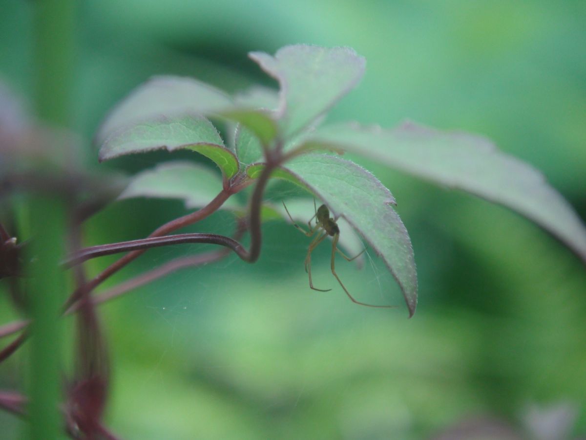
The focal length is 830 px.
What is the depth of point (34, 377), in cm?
7.5
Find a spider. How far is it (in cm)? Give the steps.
Pixel: (318, 238)
Edges: (284, 202), (360, 304)
Size in pixels = √((360 − 284)² + (304 − 202)²) = 127 px
True size ≈ 2.0 cm
Depth = focal length × true size ÷ size in pixels = 830 × 2.0 ÷ 127 = 13.1 cm
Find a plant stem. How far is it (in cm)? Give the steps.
Pixel: (156, 243)
Edges: (64, 262), (237, 241)
Size in pixels = √((237 − 64)² + (262 − 241)²) = 174 px
True size ≈ 2.1 cm
Depth = focal length × true size ÷ size in pixels = 830 × 2.1 ÷ 174 = 10.0 cm
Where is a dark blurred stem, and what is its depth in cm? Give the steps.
Pixel: (163, 271)
Edges: (65, 313), (244, 231)
Size in pixels = √((244 − 65)² + (313 − 231)²) = 197 px
True size ≈ 3.2 cm
Depth = focal length × true size ÷ size in pixels = 830 × 3.2 ÷ 197 = 13.5 cm
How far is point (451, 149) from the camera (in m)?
0.093
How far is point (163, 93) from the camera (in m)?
0.093
